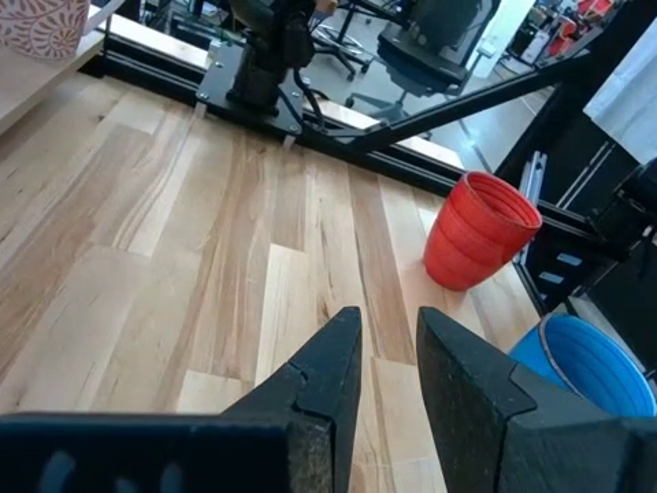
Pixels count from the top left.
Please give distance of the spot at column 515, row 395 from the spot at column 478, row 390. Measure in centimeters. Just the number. 0.5
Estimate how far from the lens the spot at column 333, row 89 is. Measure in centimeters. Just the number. 312.6
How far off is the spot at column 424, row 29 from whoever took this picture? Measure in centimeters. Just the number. 271.6
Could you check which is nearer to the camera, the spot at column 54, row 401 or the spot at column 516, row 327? spot at column 54, row 401
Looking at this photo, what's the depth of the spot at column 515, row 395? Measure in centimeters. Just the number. 6.3
